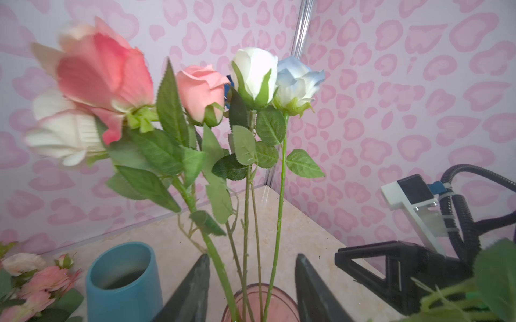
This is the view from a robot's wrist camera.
In pixel coordinates where y counts downward from the top row, which of the bloom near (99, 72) or the blue vase has the smaller y value?
Answer: the bloom
Which thirds line could the blue vase reach without crossing the centre of the frame: left or right?
Answer: left
Would a line sliding down from the top of the photo reach the bloom before the blue vase?
Answer: yes
If this photo were converted to a disparity image with closer points shown lighter, which would be darker, the blue vase or the bloom?
Answer: the blue vase
